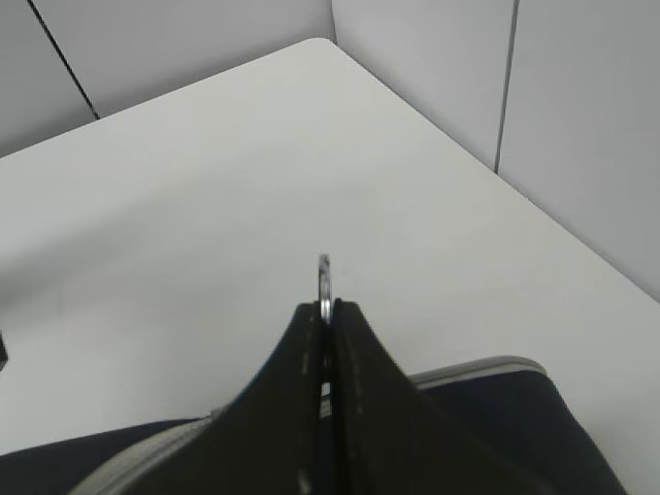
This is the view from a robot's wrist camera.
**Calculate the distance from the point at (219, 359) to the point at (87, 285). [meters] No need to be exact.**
0.19 meters

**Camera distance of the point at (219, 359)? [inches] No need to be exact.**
17 inches

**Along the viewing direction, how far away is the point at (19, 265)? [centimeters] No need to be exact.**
55 centimeters

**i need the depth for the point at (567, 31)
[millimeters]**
378 millimeters

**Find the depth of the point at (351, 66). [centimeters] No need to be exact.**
75 centimeters

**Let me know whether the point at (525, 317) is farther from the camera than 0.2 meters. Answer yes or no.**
yes

